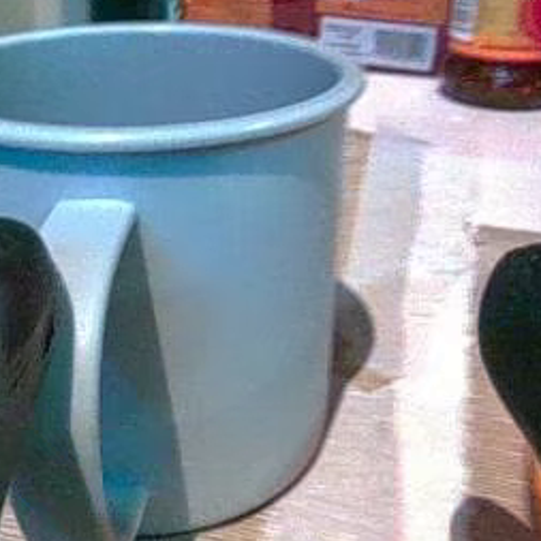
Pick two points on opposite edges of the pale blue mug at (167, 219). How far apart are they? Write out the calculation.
Physical size ≈ 10.8 cm
Endpoints: (114, 26), (249, 510)
Size in pixels = √((249 - 114)² + (510 - 26)²) = 502 px
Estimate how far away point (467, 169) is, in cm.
34.5
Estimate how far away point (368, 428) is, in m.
0.195
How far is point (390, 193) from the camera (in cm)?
31.8
